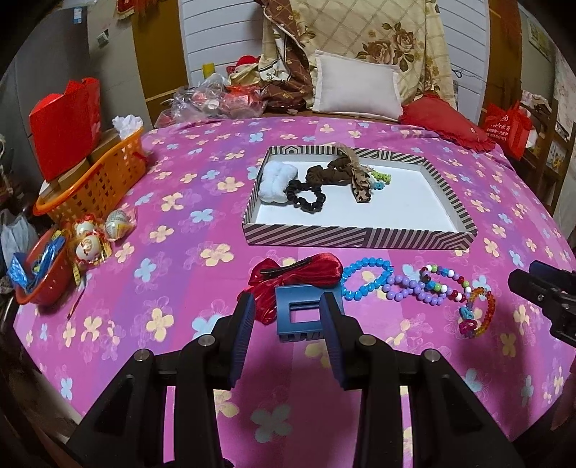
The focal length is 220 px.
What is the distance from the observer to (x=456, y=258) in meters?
0.248

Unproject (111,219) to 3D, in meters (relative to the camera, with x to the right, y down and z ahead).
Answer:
(-0.292, -0.036, 0.278)

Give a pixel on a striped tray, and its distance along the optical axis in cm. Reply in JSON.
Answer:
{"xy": [360, 239], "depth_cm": 25.5}

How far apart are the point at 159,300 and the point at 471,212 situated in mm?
530

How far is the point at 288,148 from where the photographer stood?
40.2 centimetres

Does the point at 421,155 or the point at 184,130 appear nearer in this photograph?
the point at 421,155

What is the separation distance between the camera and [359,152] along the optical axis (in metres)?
0.392

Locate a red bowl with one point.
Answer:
(40, 280)

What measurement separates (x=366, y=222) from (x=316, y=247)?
0.290 ft

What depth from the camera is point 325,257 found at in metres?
0.214

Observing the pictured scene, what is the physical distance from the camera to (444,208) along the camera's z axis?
31.4 cm

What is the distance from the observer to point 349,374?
2.46 inches

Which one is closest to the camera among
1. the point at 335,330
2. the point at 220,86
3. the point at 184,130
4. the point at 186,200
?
the point at 335,330

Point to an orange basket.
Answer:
[97,179]

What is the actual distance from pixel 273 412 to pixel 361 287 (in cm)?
15.4

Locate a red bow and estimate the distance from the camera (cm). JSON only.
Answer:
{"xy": [299, 275], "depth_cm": 20.7}

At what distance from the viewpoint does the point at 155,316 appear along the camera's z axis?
0.213 meters

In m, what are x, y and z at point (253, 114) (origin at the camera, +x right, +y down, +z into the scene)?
(-0.133, -0.481, 0.733)

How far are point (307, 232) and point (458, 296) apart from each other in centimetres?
20.0

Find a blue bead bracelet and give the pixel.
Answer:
[365,279]

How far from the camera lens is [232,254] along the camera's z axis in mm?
274
